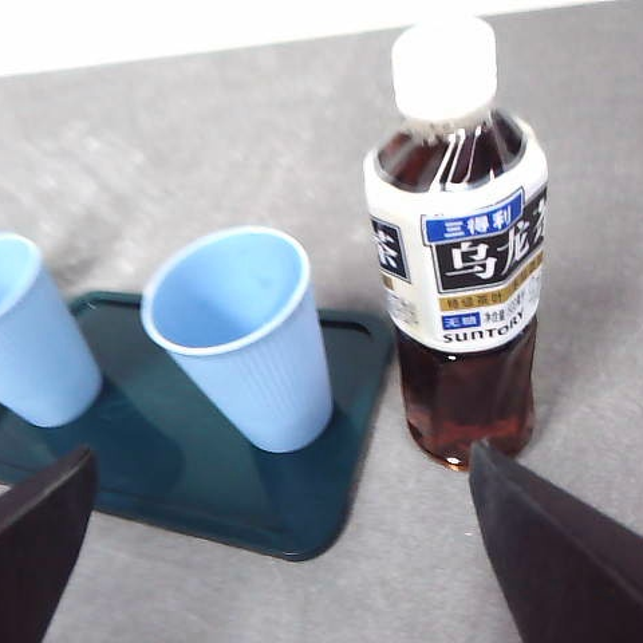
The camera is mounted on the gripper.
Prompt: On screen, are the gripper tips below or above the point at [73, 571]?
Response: above

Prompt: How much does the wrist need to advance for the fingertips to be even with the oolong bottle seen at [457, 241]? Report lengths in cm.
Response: 8.8

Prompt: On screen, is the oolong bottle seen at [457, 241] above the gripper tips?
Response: yes

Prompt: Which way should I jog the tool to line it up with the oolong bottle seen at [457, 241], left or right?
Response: right

